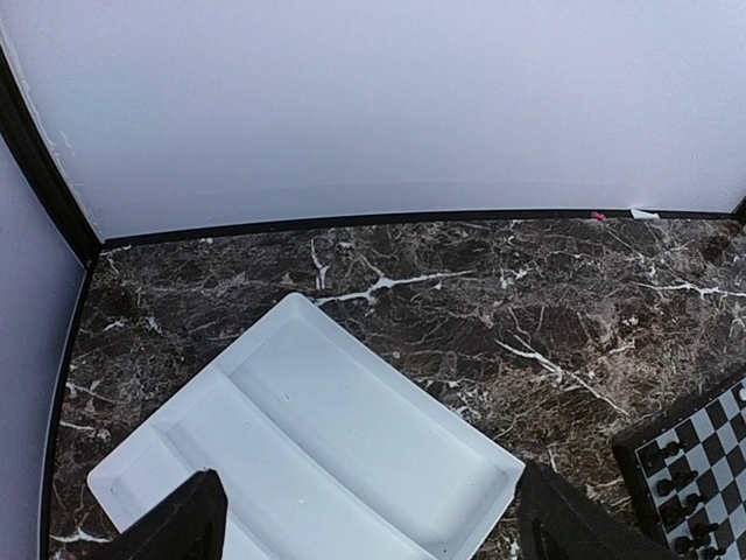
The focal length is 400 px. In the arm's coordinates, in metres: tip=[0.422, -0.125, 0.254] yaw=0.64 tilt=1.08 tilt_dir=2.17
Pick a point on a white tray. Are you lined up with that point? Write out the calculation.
White tray: pixel (340, 461)
Spot straight below the gripper: (351, 530)
Error right in the picture: about -0.008 m
Error up in the picture: about 0.060 m
Picture right, in the arm's axes = (cos(yaw), sin(yaw)) = (cos(0.64), sin(0.64)) = (0.802, 0.597)
Picture up, in the arm's axes = (-sin(yaw), cos(yaw)) = (-0.597, 0.802)
Move = error right * picture right + error up * picture up = -0.008 * (0.802, 0.597) + 0.060 * (-0.597, 0.802) = (-0.042, 0.043) m
New position = tip + move = (0.422, -0.125) + (-0.042, 0.043) = (0.380, -0.082) m
Distance to move = sqrt((-0.042)^2 + 0.043^2) = 0.060 m
Lined up (within 0.02 m)? 0.060 >= 0.02, so no
